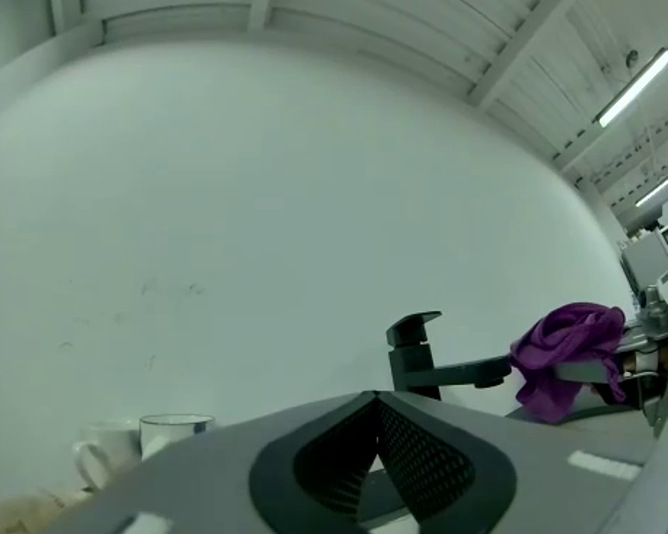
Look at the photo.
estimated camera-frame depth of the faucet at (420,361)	8.7 inches
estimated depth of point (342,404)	3.5 inches
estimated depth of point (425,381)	7.2 inches
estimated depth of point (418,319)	8.8 inches
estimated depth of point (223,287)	11.6 inches
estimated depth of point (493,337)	13.4 inches
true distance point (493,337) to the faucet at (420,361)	9.6 inches
